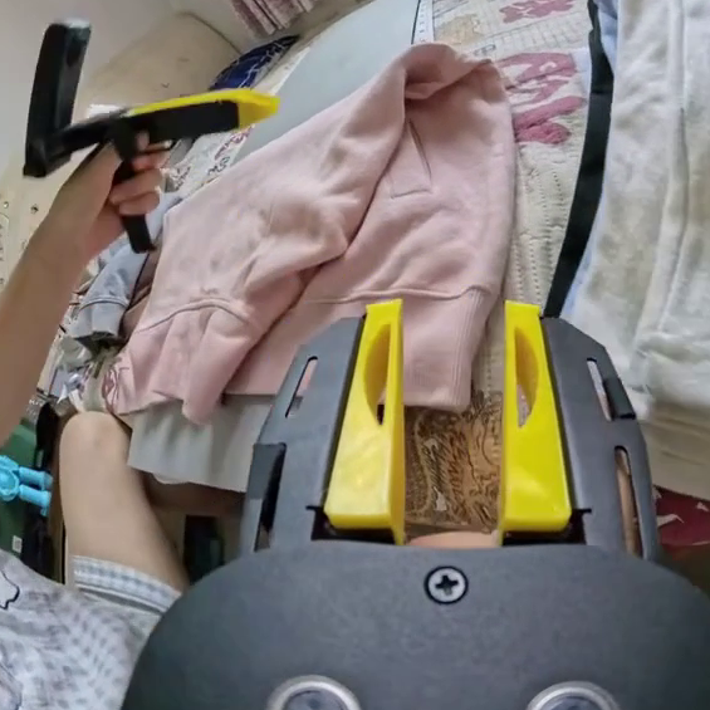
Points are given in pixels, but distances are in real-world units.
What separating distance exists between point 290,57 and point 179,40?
3.653 feet

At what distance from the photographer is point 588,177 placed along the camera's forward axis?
0.214 meters

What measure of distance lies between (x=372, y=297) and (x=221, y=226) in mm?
383

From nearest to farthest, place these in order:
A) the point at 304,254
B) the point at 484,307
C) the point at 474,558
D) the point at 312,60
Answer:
1. the point at 474,558
2. the point at 484,307
3. the point at 304,254
4. the point at 312,60

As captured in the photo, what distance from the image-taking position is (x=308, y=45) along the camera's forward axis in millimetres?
1409

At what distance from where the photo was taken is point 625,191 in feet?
0.492

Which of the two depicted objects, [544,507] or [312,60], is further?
[312,60]

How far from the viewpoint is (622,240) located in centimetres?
15.3

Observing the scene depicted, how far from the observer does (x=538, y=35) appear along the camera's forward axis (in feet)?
1.265

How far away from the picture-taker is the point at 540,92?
0.333m

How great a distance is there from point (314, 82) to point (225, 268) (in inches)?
30.15

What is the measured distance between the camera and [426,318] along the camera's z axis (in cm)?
27.4

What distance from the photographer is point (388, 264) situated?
1.042 feet

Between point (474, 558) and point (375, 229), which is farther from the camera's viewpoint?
point (375, 229)

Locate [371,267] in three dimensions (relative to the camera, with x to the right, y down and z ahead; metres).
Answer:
(0.014, -0.082, 0.327)

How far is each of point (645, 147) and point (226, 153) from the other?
4.110 ft

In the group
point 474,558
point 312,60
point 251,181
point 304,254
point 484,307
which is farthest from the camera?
point 312,60

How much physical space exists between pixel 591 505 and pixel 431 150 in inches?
16.85

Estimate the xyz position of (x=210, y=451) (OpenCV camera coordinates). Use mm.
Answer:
(-183, 120, 430)

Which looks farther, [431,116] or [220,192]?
[220,192]

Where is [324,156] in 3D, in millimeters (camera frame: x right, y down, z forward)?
(-48, -245, 408)

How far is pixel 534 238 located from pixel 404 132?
9.55 inches

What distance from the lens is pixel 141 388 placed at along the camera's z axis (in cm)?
56.7
